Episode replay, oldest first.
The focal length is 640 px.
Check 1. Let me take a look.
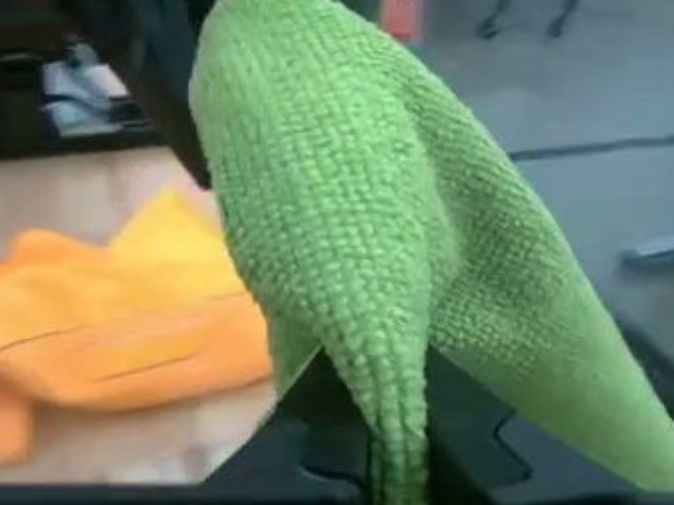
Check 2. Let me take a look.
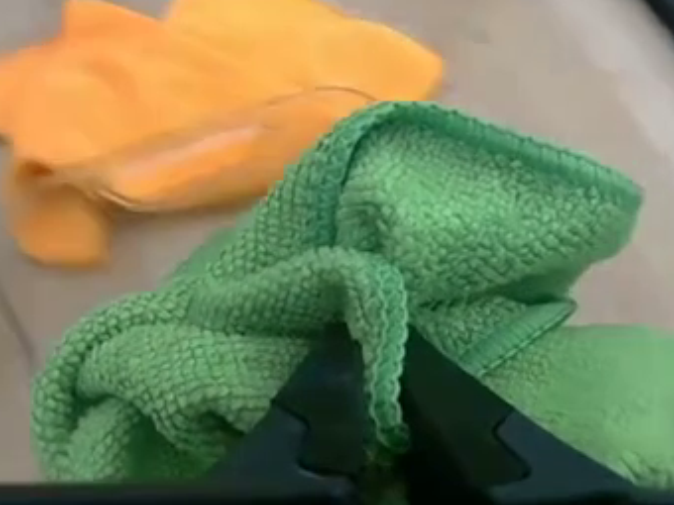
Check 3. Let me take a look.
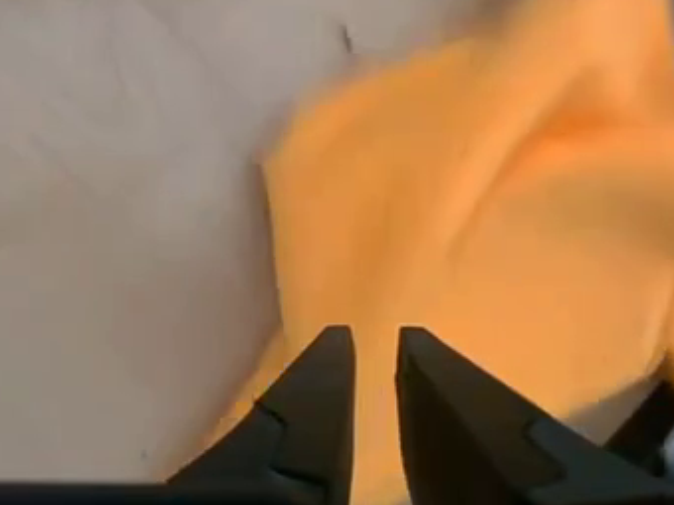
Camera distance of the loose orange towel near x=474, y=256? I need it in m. Approximately 0.198 metres.
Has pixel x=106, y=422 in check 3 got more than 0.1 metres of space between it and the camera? Yes.
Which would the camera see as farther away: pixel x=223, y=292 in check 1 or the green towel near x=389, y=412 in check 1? Pixel x=223, y=292 in check 1.
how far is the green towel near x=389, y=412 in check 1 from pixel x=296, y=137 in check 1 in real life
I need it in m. Approximately 0.044 metres.
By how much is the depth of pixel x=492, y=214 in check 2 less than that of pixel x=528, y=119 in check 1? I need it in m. 2.719 metres.
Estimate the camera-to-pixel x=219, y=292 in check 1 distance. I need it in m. Approximately 0.439 metres.
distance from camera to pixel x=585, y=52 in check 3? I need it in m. Approximately 0.198 metres.
